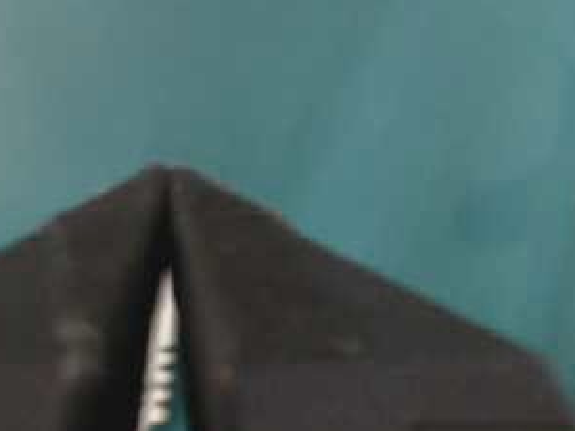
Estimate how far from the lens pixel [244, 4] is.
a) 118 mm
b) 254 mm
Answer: b
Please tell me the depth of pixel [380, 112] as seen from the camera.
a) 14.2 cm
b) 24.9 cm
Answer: b
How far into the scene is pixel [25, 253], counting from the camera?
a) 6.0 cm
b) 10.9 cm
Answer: b
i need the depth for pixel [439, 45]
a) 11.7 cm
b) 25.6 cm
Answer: b
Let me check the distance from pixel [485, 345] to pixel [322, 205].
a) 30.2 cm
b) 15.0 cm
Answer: b
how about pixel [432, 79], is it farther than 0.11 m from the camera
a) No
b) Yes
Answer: b
